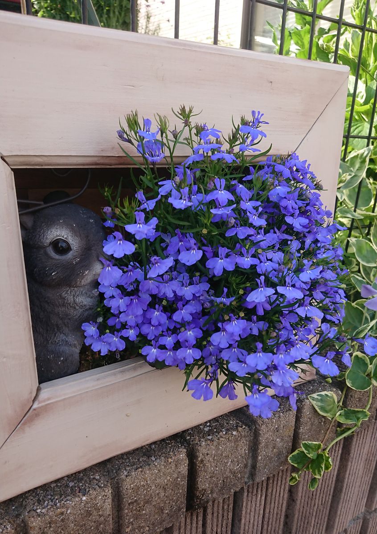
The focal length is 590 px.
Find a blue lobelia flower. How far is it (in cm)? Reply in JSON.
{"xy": [261, 403], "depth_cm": 37.8}
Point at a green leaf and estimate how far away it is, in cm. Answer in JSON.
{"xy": [358, 373], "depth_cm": 62.2}
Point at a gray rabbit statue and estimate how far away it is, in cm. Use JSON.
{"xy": [61, 282], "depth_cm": 44.0}
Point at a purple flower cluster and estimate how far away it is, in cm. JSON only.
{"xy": [224, 267], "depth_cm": 40.7}
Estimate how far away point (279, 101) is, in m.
0.51
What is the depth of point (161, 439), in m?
0.51
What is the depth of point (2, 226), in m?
0.40
